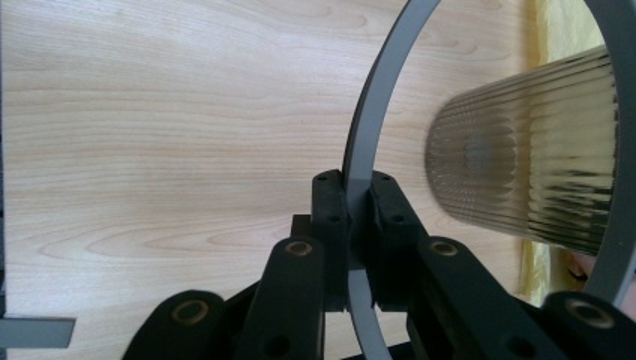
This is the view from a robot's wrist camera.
Measure the straight-line distance from pixel (447,131) to pixel (588,164). (Unit: millimetres) Write numbers in words. -> one hundred forty-seven millimetres
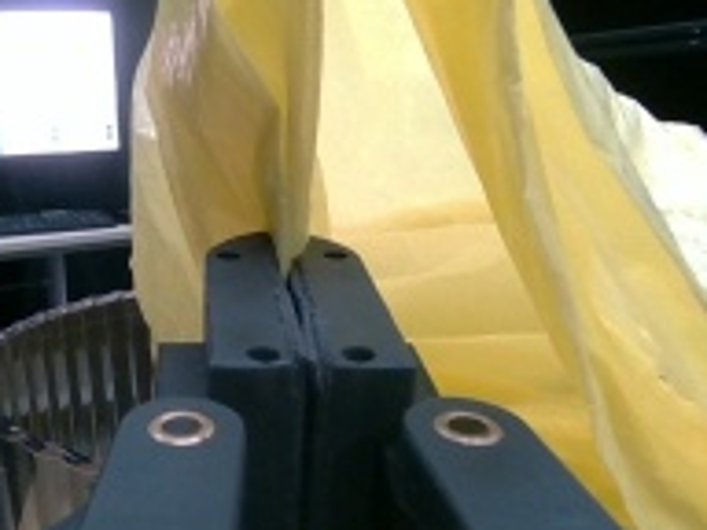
Measure the straight-line distance from pixel (57,296) to pixel (447,495). (Unit: millimetres) Write numbers in words. -> one thousand nine hundred sixty-three millimetres
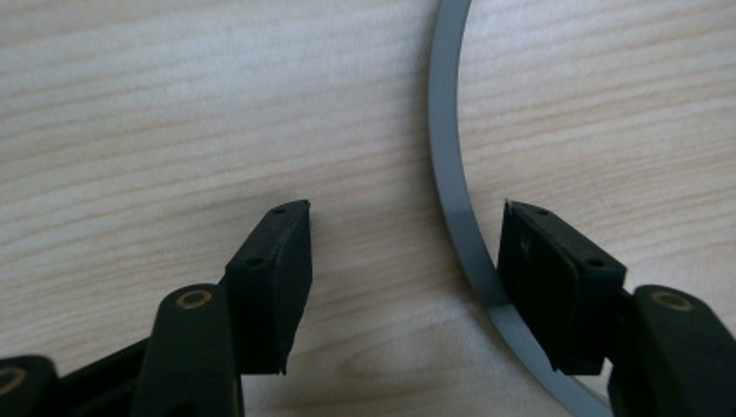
Measure the straight-line distance from pixel (174,251) to pixel (85,65). (Unit: millimetres) Write numbers in words. -> fifty-eight millimetres
